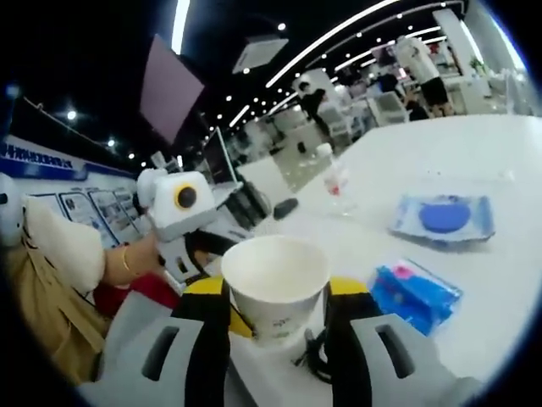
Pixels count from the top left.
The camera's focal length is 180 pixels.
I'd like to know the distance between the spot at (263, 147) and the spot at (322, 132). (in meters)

roughly 2.29 m

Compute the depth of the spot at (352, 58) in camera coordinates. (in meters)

The depth is 3.46 m.

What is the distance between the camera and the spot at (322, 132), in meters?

Somewhere near 3.39 m.

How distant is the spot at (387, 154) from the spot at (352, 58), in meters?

I'd say 5.07 m.

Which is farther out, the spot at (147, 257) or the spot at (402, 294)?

The more distant is the spot at (147, 257).

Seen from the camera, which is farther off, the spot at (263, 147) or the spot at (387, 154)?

It's the spot at (263, 147).

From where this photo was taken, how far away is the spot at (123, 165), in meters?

It's roughly 3.33 m from the lens.

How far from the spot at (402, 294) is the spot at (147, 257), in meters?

Around 0.33 m, point to point.

